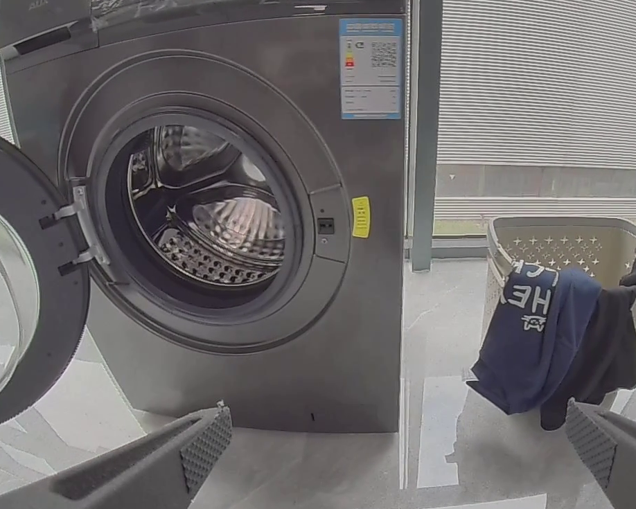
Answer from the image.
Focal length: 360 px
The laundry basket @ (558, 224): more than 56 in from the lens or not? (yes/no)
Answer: no
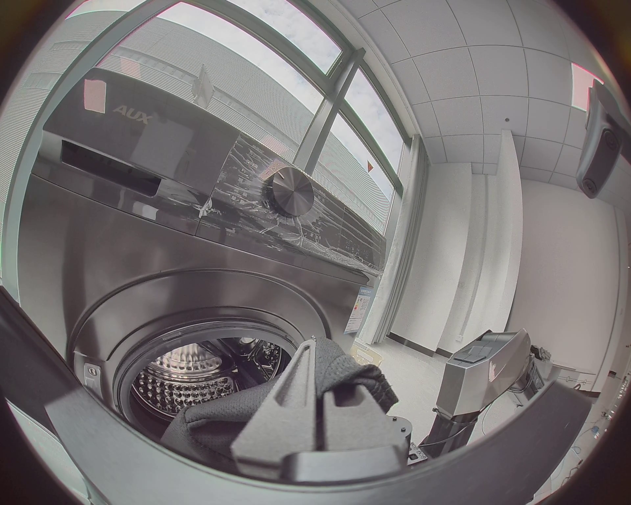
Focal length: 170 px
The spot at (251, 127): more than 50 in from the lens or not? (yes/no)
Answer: no
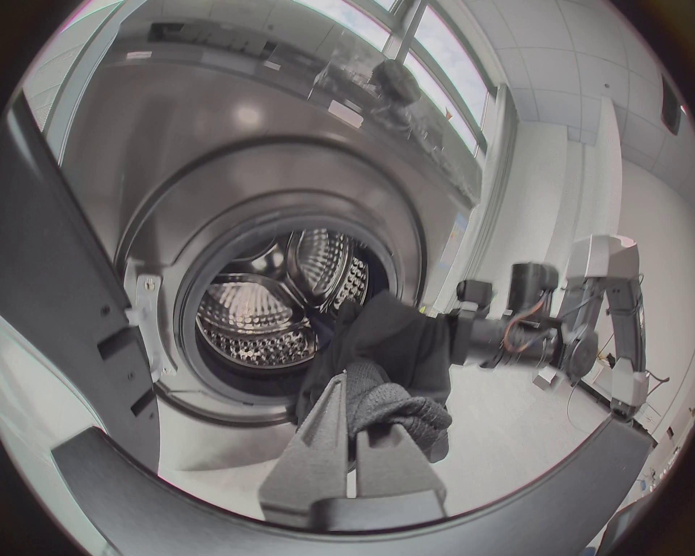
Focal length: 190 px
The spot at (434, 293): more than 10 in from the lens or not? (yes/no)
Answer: yes
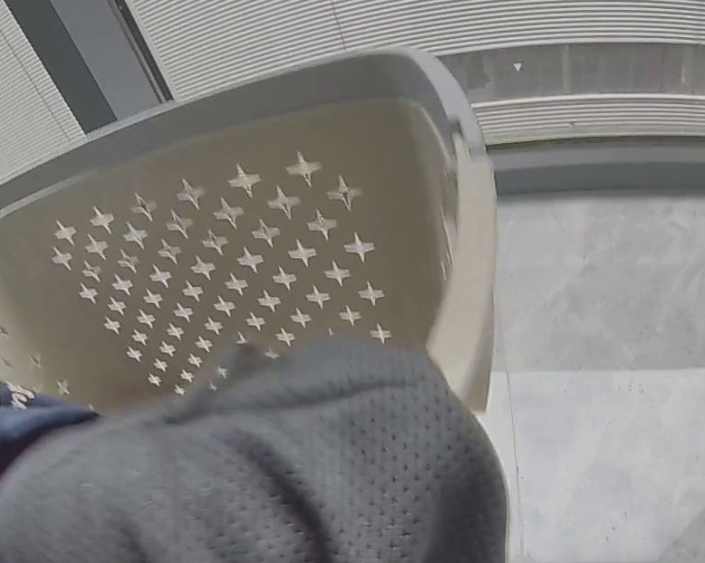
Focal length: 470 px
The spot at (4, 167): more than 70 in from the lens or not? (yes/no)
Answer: no
